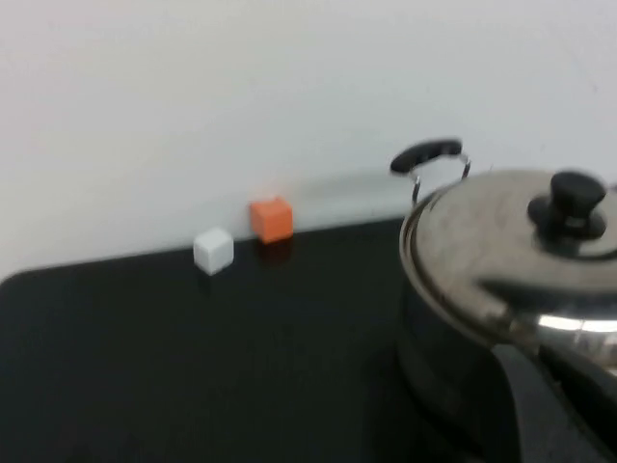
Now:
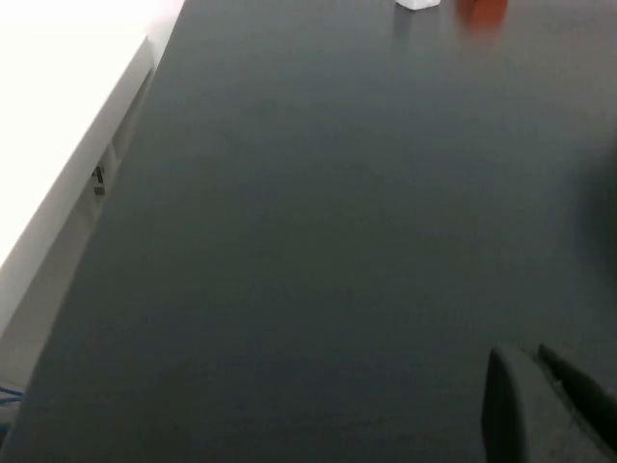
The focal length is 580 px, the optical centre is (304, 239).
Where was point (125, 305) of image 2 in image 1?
out of view
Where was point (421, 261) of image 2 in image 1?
out of view
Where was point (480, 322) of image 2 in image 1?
out of view
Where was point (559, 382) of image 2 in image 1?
on the gripper
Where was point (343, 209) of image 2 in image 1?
out of view
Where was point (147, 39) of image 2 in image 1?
out of view
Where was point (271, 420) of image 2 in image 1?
out of view
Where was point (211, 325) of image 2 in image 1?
out of view
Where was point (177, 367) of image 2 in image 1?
out of view
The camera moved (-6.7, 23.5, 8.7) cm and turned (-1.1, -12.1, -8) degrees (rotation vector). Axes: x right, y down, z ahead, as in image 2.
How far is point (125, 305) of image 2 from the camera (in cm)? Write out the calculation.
In image 1: out of view, so can't triangulate
Depth ≈ 26.2 cm
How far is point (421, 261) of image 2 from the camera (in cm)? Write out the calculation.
In image 1: out of view, so can't triangulate
Depth ≈ 28.3 cm
